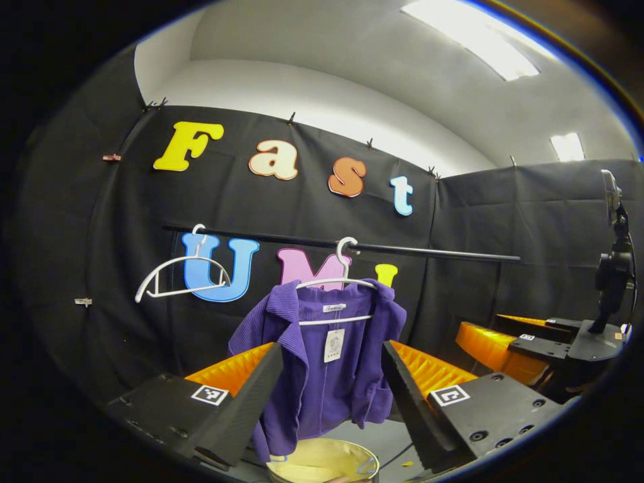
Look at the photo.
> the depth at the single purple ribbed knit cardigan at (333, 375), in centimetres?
Approx. 41.5 centimetres.
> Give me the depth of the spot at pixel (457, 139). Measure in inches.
Approx. 75.2 inches.
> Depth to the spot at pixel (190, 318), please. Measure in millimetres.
Approx. 768 millimetres.
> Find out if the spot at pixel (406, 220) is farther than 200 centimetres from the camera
No.
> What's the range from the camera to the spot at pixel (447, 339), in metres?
Approx. 0.992 metres.
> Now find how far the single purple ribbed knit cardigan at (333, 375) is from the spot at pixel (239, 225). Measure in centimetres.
Approx. 75.7 centimetres.
